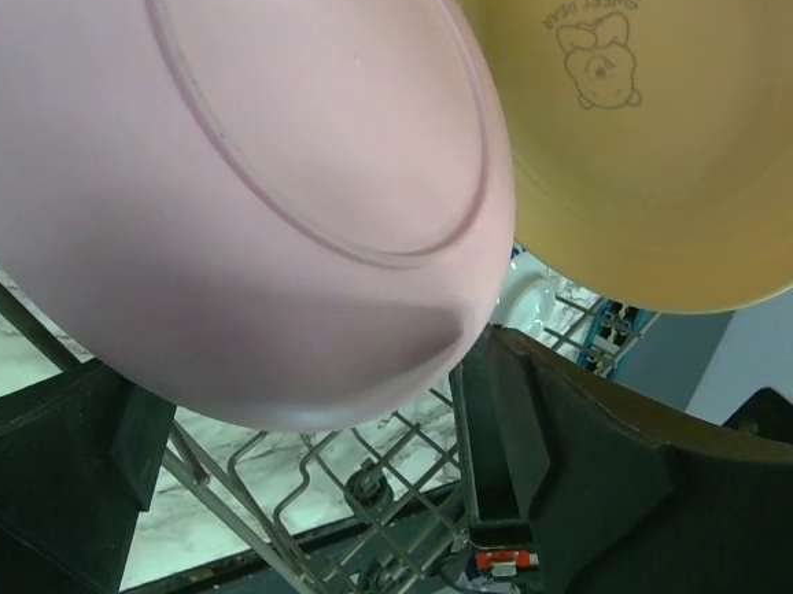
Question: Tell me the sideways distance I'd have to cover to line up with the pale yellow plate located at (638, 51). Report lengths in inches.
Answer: I'd say 4.1 in right.

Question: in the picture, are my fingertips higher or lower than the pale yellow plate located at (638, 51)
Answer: The fingertips are lower in the picture.

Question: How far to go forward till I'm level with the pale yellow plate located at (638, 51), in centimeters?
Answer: 9.8 cm more.

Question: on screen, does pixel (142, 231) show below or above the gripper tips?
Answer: In the image, pixel (142, 231) is above the gripper tips.

